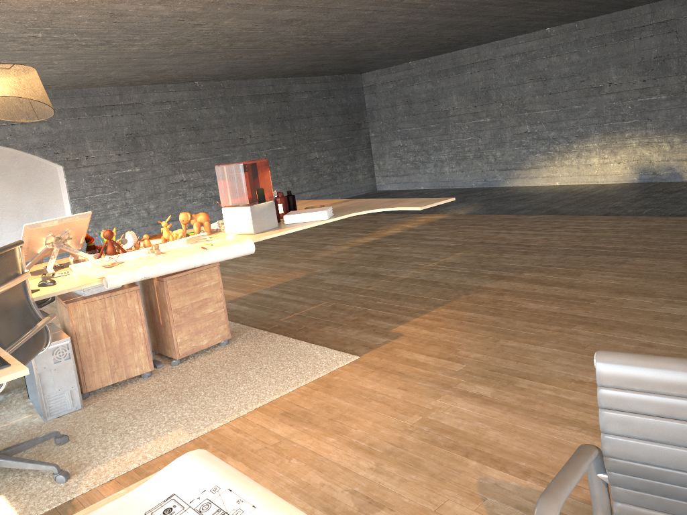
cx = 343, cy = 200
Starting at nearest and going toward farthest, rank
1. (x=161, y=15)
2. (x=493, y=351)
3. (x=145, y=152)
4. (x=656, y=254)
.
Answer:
(x=493, y=351) → (x=656, y=254) → (x=161, y=15) → (x=145, y=152)

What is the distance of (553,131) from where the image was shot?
995 cm

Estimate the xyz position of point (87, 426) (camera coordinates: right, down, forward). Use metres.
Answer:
(-1.29, 1.14, 2.98)

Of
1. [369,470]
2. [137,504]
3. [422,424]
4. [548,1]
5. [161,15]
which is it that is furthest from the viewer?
[548,1]

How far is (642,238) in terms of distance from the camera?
5.27 m

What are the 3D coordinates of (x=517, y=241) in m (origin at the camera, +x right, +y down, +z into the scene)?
(1.72, 0.41, 5.86)

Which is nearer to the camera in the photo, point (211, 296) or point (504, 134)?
point (211, 296)

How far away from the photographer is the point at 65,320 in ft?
11.1

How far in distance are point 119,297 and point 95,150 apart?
21.1 ft

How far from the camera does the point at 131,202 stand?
9552mm

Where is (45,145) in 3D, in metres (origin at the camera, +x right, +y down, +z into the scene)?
(-4.38, -0.81, 8.71)

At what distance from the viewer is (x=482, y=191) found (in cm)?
1061

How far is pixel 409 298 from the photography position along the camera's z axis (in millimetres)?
4447

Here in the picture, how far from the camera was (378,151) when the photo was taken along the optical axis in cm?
1303

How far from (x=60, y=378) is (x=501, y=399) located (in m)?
2.27

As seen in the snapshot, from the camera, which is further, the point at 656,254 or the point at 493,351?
the point at 656,254

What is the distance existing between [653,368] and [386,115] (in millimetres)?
11912

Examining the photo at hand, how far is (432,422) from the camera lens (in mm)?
2562

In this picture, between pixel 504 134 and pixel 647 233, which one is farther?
pixel 504 134

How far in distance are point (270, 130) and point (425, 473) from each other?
9.62m

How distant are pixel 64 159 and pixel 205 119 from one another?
2.49 metres

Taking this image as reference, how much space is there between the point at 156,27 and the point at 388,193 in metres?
7.48

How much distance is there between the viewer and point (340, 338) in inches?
148
